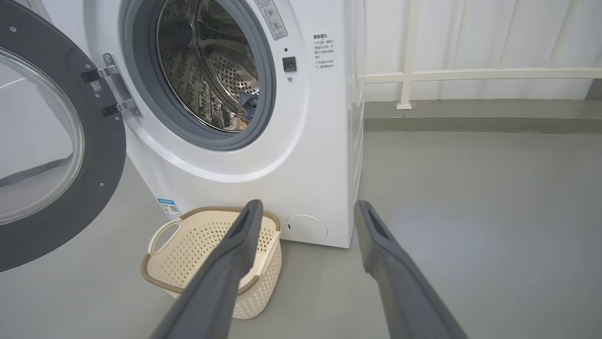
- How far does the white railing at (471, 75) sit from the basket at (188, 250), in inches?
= 44.4
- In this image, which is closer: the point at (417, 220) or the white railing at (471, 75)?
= point at (417, 220)
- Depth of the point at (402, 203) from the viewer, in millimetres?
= 638
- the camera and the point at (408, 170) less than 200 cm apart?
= Yes
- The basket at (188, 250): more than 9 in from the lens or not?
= Yes
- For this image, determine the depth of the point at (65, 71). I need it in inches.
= 14.4
